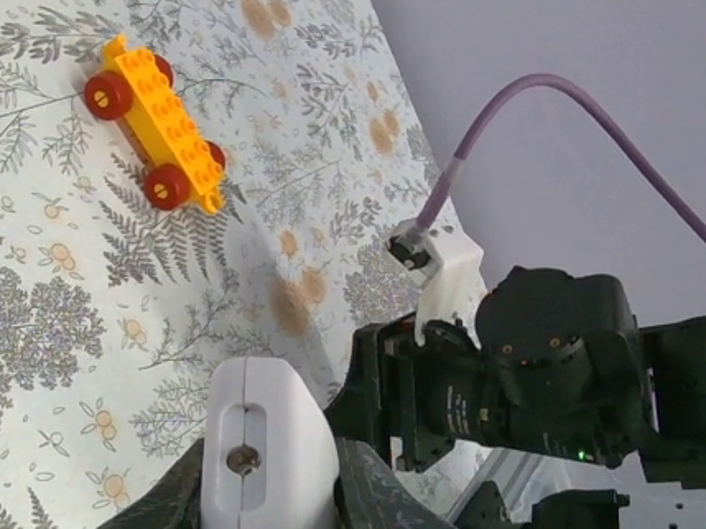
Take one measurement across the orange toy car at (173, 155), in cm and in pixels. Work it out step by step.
True span ≈ 12.1 cm
Opposite edges: (103, 48), (211, 214)
Span in the image = √((211 - 103)² + (214 - 48)²) = 198 px
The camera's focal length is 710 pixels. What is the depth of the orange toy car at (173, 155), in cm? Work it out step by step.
Distance = focal length × true span / span in the image = 710 × 12.1 / 198 = 43.4 cm
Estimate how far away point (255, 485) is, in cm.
10.4
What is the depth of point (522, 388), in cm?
35.3
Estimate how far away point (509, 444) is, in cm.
41.4
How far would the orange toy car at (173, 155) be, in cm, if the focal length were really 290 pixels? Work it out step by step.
Distance = focal length × true span / span in the image = 290 × 12.1 / 198 = 17.7 cm
